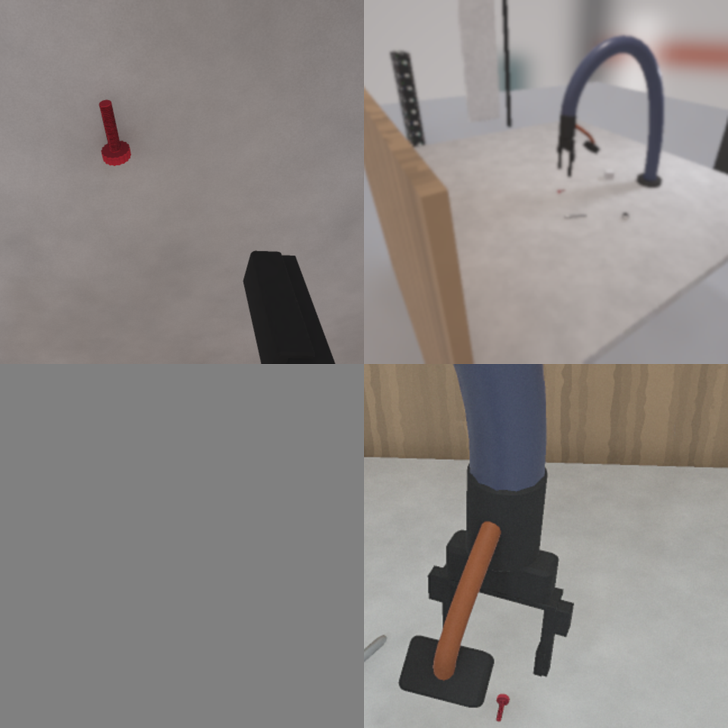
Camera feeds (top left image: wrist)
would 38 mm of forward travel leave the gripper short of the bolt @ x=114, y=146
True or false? true
